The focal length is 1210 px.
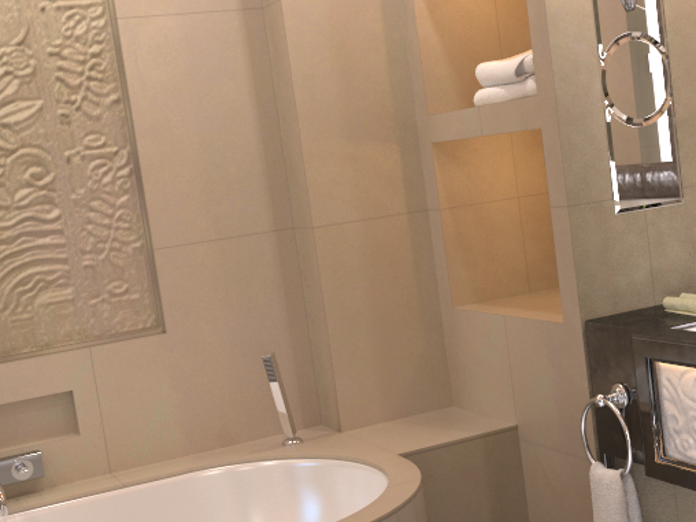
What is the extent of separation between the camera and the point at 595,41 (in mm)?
2928

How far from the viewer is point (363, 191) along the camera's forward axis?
139 inches

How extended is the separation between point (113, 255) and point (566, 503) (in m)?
1.42

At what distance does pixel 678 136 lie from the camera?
3.03 metres

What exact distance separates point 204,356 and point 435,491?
0.79 metres

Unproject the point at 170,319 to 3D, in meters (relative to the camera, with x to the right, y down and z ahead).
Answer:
(-0.50, 0.17, 3.48)

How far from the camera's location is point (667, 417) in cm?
263

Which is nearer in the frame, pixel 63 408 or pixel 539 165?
pixel 63 408

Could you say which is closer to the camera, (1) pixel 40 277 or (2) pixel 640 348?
(2) pixel 640 348

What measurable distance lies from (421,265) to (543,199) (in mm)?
431

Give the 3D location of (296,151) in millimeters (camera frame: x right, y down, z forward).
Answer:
(-145, -312, 3495)

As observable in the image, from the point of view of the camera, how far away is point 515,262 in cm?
365

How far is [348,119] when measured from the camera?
351cm

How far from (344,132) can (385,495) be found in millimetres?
1152

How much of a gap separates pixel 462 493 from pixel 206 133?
1.25 metres

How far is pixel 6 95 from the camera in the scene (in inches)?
131

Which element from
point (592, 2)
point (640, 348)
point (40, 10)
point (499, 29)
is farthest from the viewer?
point (499, 29)

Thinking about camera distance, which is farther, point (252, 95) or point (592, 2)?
point (252, 95)

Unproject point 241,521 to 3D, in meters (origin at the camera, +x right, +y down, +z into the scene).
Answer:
(-0.29, 0.71, 3.32)

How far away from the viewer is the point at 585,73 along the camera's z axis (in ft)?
9.58

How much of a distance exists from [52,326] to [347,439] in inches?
34.2

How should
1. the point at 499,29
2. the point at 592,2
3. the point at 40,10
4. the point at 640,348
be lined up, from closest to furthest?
the point at 640,348 → the point at 592,2 → the point at 40,10 → the point at 499,29

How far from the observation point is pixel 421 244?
3606 mm
